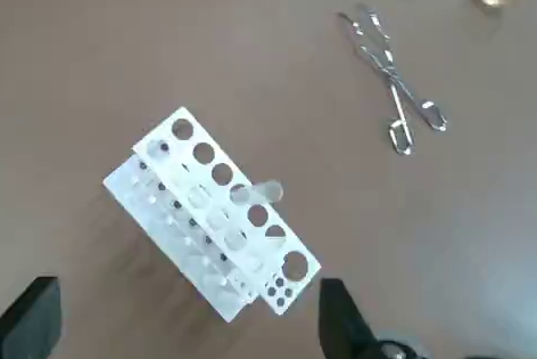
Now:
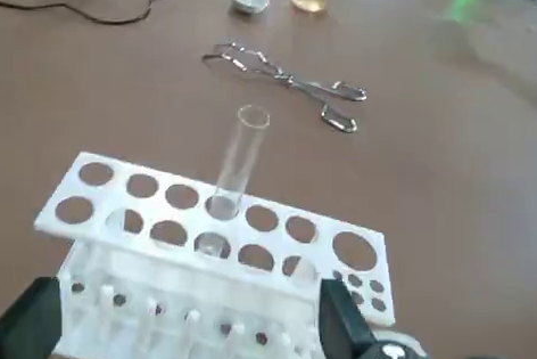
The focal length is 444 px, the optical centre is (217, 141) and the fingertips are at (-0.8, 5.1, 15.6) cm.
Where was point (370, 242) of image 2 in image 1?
[309, 266]
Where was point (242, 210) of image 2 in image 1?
[250, 204]
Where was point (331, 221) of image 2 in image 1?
[296, 240]
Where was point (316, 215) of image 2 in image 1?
[291, 232]
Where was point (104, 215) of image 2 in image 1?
[170, 163]
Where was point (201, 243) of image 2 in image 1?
[213, 212]
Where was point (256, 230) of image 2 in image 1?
[249, 221]
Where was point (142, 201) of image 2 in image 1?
[198, 165]
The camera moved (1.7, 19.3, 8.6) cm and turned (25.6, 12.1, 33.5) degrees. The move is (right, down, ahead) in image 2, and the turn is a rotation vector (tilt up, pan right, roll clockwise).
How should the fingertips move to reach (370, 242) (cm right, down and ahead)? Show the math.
Match in image 1: (309, 266)
Lens distortion: small
Corrected for the turn = (309, 266) rotated by (-25.6, -12.1, -33.5) degrees = (355, 439)
Shift in y = 439 - 242 = 197 px
Pixels from centre = 439 - 141 = 298 px
Depth = (focal length × move down - pixels from centre × move ahead) / shift = (444 × 19.3 - 298 × 8.6) / 197 = (8569.2 - 2562.8) / 197 = 6006.4 / 197 = 30.5 cm
Right of the camera = (x - centre x) × depth / focal length = (370 - 217) × 30.5 / 444 = 10.5 cm
Down from the camera = (y - centre y) × depth / focal length = (242 - 141) × 30.5 / 444 = 6.9 cm
From the fingertips = (right, down, depth) - fingertips = (10.5, 6.9, 30.5) - (-0.8, 5.1, 15.6) = (11.3, 1.8, 14.9) cm
If I closed now, would that point be between the fingertips? no
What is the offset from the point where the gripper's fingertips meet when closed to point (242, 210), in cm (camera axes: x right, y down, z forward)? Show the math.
Match in image 1: (250, 204)
Lens distortion: small
Corrected for the turn = (250, 204) rotated by (-25.6, -12.1, -33.5) degrees = (256, 417)
Shift in y = 417 - 210 = 207 px
Pixels from centre = 417 - 141 = 276 px
Depth = (focal length × move down - pixels from centre × move ahead) / shift = (444 × 19.3 - 276 × 8.6) / 207 = (8569.2 - 2373.6) / 207 = 6195.6 / 207 = 29.9 cm
Right of the camera = (x - centre x) × depth / focal length = (242 - 217) × 29.9 / 444 = 1.7 cm
Down from the camera = (y - centre y) × depth / focal length = (210 - 141) × 29.9 / 444 = 4.6 cm
From the fingertips = (right, down, depth) - fingertips = (1.7, 4.6, 29.9) - (-0.8, 5.1, 15.6) = (2.5, -0.5, 14.3) cm
If I closed now, would that point be between the fingertips? no
